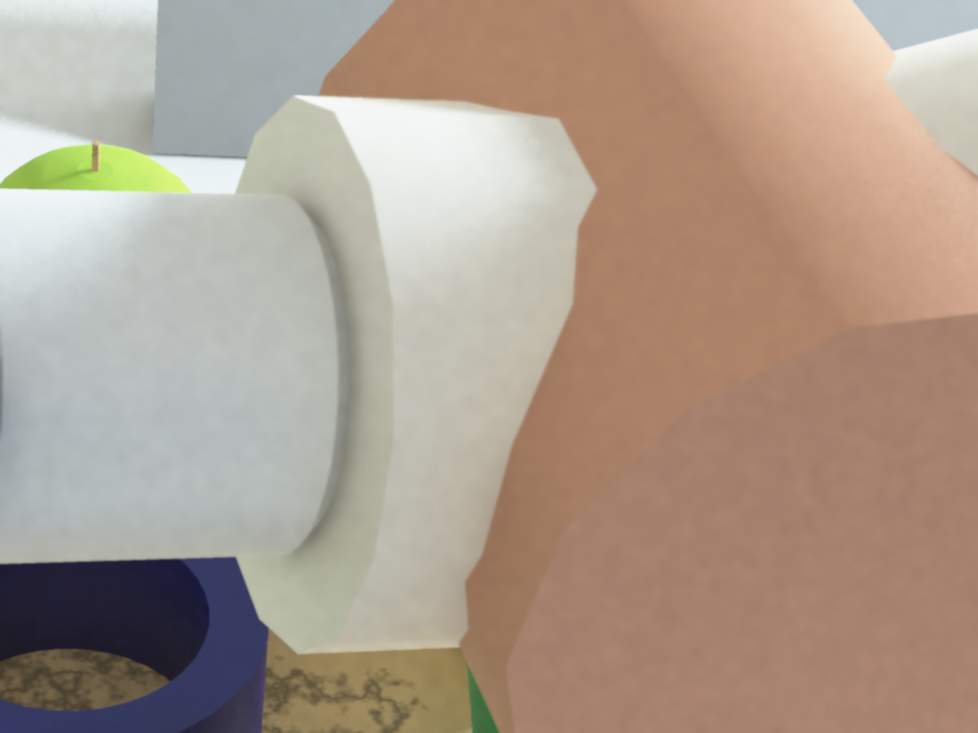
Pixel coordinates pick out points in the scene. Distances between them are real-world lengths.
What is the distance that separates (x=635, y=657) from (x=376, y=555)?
40 mm

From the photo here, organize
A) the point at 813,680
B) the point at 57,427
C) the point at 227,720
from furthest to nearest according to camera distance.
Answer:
the point at 227,720, the point at 813,680, the point at 57,427

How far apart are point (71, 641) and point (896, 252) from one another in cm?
49.6

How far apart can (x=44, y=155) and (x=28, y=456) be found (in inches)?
21.89

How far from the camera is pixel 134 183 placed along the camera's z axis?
934 millimetres

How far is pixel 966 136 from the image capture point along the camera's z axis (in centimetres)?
44.8

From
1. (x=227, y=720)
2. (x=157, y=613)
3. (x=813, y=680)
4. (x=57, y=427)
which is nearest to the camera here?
(x=57, y=427)

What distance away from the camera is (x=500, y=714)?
430 mm

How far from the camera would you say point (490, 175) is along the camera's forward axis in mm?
426

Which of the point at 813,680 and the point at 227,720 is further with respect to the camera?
the point at 227,720

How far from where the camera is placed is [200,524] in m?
0.423

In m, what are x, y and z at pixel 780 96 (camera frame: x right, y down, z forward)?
(0.043, -0.040, 0.440)

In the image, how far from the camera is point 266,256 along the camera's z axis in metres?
0.423

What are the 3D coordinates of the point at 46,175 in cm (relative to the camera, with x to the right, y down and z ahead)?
(-13.9, -6.0, 93.4)

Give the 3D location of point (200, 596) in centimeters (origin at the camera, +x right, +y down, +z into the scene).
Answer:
(-8.0, 6.4, 82.3)

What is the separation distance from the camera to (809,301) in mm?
400

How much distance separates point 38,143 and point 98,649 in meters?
1.496

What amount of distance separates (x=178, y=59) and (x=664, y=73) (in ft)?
6.080

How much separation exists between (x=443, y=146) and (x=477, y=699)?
36.2 cm

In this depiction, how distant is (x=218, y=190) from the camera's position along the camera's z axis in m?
2.292

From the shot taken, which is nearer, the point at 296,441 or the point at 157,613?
the point at 296,441

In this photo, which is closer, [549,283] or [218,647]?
[549,283]

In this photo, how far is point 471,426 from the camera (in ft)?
1.355
